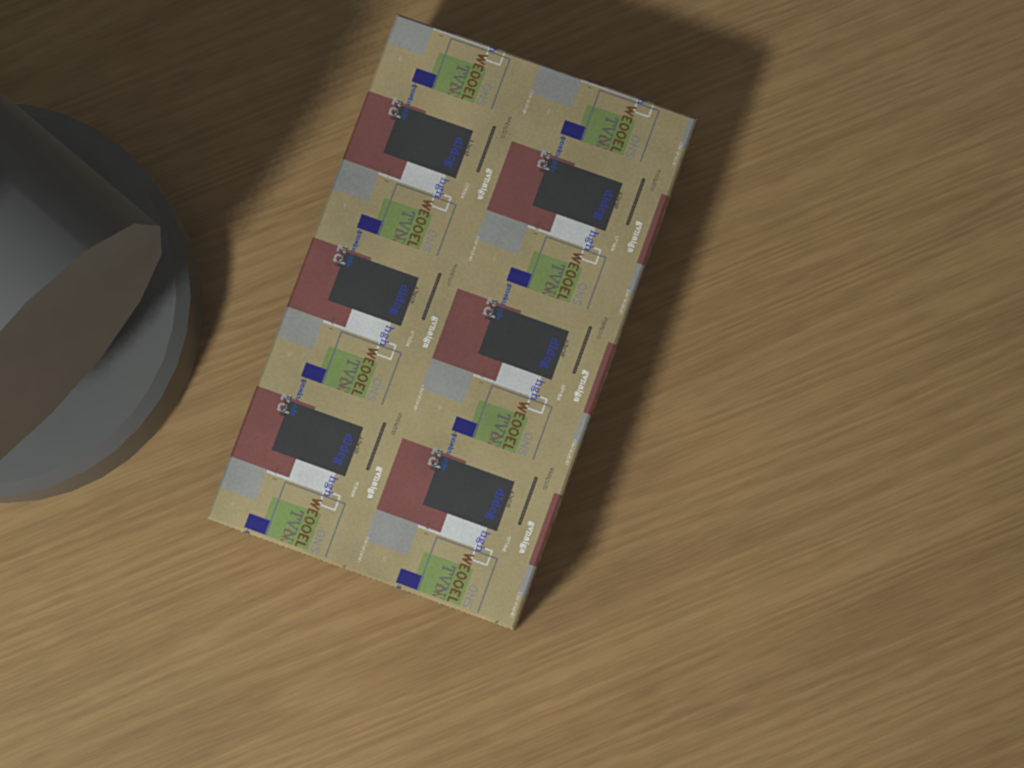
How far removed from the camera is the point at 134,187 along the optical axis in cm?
69.2

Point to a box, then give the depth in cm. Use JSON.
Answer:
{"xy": [454, 321], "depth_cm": 66.3}

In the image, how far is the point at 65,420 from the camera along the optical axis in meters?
0.682

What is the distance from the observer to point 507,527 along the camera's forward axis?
65.5cm

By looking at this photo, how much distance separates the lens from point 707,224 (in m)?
0.724

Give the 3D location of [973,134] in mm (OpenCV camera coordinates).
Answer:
(159, -86, 726)

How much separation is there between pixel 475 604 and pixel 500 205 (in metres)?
0.126

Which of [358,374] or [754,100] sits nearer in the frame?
[358,374]

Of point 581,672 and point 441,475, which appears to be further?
point 581,672

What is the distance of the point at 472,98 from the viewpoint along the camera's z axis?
2.203ft

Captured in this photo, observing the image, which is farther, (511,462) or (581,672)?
(581,672)

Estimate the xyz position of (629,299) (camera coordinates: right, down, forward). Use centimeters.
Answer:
(3.7, -2.7, 66.3)

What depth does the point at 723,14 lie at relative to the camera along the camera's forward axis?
2.403 ft

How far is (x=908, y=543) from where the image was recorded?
2.328 feet

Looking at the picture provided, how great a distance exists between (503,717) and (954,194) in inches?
9.27

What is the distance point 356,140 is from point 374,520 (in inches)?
4.76

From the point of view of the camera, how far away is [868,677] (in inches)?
27.73

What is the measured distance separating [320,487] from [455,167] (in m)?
0.110
